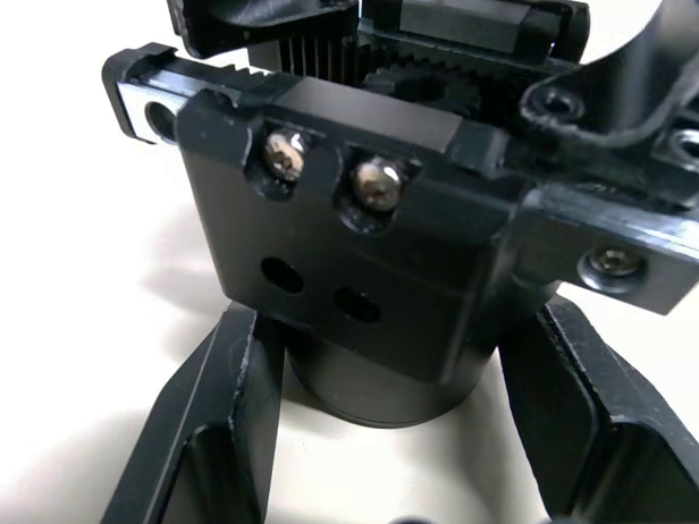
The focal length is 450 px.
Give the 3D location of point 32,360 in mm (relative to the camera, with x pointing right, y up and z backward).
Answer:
(-71, -22, -100)

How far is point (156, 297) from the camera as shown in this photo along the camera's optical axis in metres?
0.11

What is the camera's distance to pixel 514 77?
63 mm

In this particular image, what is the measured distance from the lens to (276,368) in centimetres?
7.9

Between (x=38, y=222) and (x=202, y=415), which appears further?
(x=38, y=222)

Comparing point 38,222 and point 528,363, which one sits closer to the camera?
point 528,363

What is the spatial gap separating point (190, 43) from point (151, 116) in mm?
12

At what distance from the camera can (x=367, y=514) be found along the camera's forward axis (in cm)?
8.3

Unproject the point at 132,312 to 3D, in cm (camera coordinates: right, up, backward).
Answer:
(-5.3, -1.2, -10.8)

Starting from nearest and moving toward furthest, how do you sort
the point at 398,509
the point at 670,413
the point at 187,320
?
the point at 670,413, the point at 398,509, the point at 187,320

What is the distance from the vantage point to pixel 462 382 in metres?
0.07

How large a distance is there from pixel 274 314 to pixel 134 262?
0.246ft

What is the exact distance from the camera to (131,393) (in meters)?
0.10

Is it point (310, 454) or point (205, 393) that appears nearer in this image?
point (205, 393)

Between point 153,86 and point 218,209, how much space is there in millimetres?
22

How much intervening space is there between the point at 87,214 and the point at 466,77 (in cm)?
11.5

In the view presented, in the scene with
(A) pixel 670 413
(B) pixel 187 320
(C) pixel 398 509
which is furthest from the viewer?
(B) pixel 187 320

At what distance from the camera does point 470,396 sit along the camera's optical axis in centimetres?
9.7

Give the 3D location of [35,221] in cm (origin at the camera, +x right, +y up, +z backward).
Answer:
(-9.0, 1.2, -12.8)

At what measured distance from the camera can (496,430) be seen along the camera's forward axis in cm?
9.2

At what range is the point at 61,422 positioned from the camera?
0.301 feet
